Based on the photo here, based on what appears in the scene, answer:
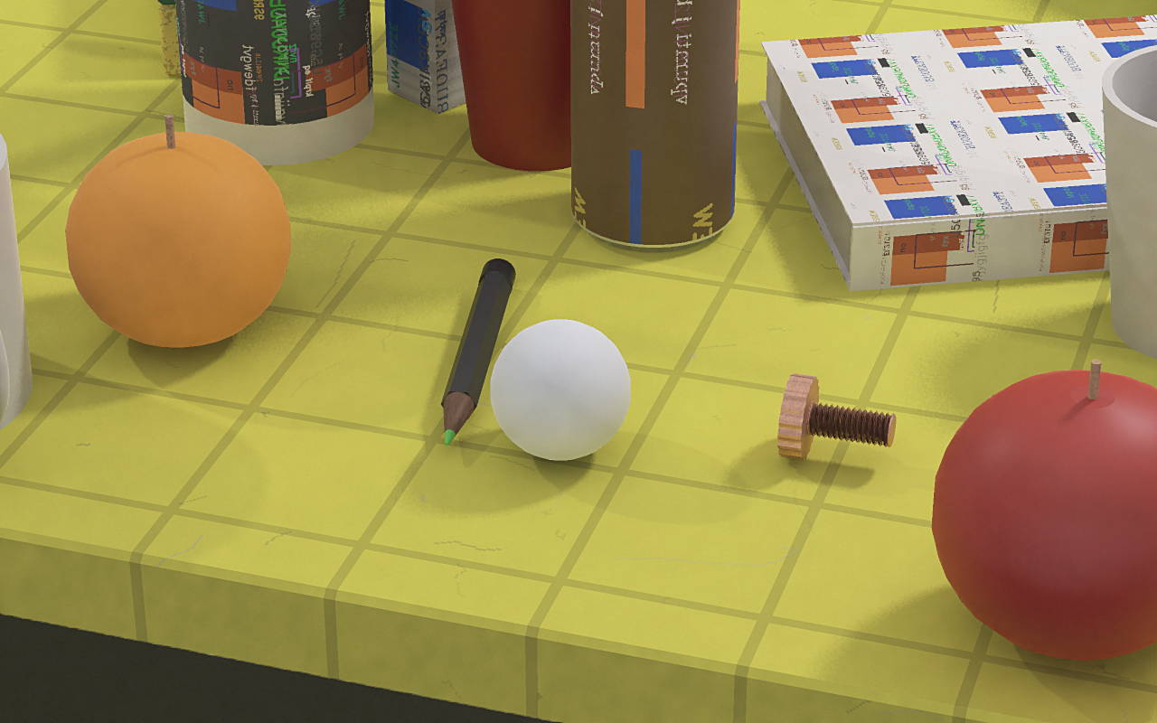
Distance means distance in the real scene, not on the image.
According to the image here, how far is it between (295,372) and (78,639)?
3.213 ft

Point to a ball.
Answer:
(560, 389)

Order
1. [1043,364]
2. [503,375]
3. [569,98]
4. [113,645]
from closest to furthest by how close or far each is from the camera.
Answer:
[503,375] → [1043,364] → [569,98] → [113,645]

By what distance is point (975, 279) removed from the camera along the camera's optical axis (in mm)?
935

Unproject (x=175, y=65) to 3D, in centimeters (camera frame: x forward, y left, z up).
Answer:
(106.2, 14.4, 10.6)

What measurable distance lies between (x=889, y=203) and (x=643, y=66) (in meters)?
0.089

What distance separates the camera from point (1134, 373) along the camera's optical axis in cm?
88.7

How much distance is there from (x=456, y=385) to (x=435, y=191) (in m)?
0.142

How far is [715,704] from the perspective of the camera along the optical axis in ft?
2.522

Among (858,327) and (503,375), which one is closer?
(503,375)

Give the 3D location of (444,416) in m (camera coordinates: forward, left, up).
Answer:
(0.855, 0.039, -0.016)

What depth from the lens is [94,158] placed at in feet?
3.317

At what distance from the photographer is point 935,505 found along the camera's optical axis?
0.756 meters

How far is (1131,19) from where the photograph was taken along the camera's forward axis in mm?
1050

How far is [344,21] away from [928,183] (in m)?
0.204

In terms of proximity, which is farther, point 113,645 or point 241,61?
point 113,645

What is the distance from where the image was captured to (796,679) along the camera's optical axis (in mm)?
758

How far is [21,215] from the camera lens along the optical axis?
0.975 metres
